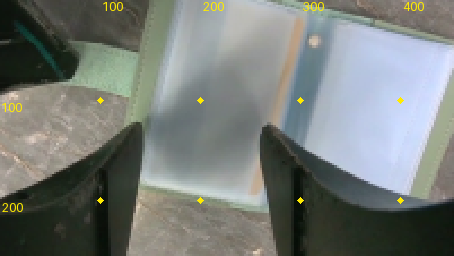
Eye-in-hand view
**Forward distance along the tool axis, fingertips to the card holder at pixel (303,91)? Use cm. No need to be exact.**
2 centimeters

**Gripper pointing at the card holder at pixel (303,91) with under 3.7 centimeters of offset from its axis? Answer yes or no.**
no

